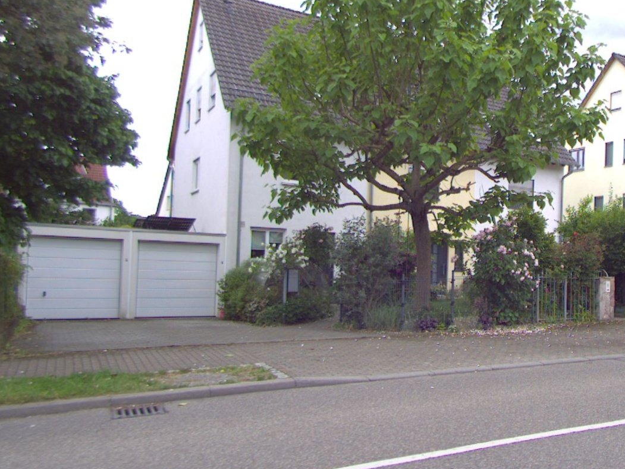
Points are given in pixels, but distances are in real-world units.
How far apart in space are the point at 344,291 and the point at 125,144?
16.4ft

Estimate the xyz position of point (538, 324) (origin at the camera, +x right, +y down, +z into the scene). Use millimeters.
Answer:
(4865, 1870, 11994)

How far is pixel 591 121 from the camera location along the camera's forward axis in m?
12.4

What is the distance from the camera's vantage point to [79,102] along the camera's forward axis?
31.4ft

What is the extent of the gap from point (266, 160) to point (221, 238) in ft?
12.1

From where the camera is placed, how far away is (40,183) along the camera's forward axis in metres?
10.0

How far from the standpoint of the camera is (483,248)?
1189 cm

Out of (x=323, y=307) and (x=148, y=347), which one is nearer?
(x=148, y=347)

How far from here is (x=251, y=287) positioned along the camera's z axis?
1659 centimetres

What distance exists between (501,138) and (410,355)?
16.5 feet

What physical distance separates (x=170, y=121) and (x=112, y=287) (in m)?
12.2

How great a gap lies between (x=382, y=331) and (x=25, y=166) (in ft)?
21.0

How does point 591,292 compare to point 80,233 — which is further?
point 80,233

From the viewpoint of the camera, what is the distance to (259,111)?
12.3m

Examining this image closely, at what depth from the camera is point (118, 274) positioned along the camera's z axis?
1841 centimetres

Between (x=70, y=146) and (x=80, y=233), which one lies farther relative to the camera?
(x=80, y=233)

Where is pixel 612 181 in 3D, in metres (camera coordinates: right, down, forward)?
(15.60, -2.70, 28.60)

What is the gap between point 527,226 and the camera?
15.6 m

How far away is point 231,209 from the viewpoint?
19.6m

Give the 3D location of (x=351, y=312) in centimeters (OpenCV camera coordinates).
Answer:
(92, 170, 1334)

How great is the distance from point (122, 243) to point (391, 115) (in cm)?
1082

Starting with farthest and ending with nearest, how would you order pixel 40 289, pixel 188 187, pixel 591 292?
pixel 188 187 → pixel 40 289 → pixel 591 292

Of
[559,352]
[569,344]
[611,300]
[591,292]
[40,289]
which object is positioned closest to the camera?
[559,352]
